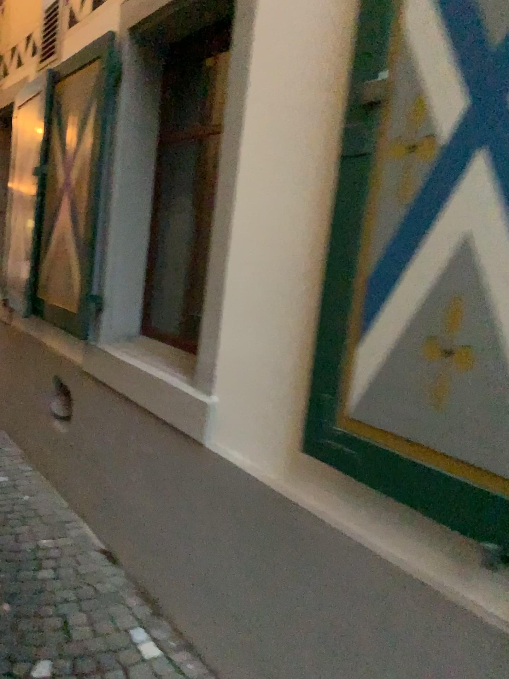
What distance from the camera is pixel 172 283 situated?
9.77 ft

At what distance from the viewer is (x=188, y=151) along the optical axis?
9.59 ft

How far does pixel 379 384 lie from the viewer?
1.30m

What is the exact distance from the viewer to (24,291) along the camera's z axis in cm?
367

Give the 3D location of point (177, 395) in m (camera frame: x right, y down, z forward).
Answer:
(-0.29, 0.24, 2.16)

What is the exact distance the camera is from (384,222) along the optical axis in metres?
1.30

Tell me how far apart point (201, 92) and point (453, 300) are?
2.28 metres

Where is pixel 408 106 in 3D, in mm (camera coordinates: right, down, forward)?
(343, -500, 1248)

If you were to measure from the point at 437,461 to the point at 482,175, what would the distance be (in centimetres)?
58

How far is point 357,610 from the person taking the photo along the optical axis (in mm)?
1402

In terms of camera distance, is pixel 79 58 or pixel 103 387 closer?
pixel 103 387

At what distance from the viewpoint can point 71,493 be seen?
10.2 feet

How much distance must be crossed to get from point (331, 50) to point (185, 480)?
5.00 feet

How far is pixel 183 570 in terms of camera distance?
6.90ft

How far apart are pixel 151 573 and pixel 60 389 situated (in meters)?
1.52

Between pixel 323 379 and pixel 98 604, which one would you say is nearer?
pixel 323 379

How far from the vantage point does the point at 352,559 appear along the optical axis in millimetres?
1423

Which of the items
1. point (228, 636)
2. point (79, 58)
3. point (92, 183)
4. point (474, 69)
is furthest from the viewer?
point (79, 58)

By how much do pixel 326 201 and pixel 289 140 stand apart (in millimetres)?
280

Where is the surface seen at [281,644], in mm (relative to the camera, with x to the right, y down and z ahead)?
(80, 906, 1634)

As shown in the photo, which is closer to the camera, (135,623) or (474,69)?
(474,69)

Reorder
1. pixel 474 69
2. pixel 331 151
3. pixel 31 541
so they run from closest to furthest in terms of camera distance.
1. pixel 474 69
2. pixel 331 151
3. pixel 31 541

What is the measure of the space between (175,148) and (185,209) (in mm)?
309
